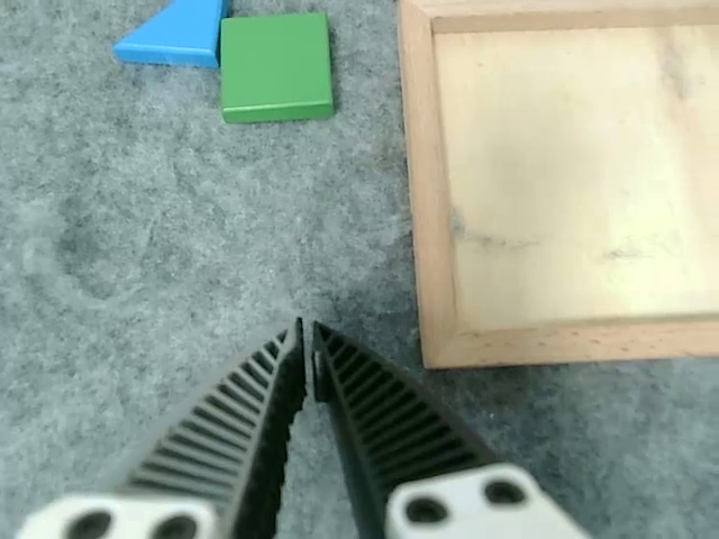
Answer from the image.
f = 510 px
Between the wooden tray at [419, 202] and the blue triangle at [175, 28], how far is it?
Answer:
~3.3 inches
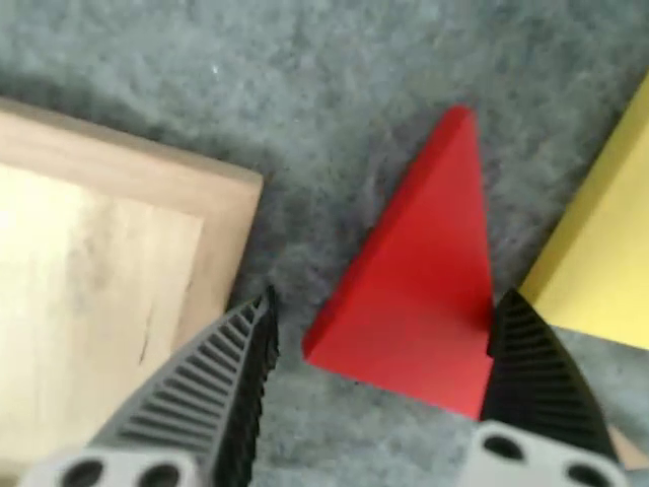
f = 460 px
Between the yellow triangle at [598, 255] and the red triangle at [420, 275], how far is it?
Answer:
~1.7 inches
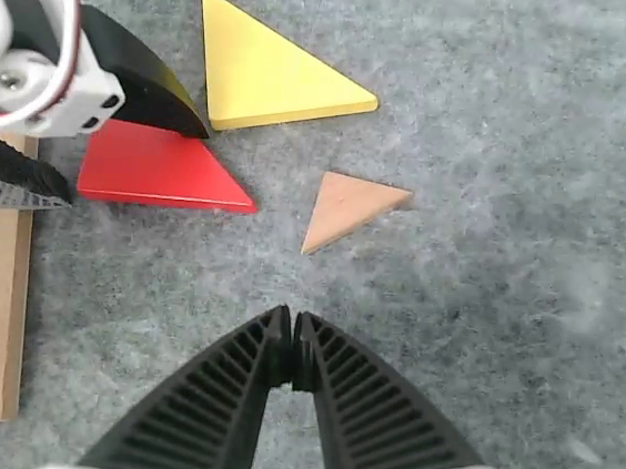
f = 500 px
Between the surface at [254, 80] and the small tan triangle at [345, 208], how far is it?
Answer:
~2.7 inches
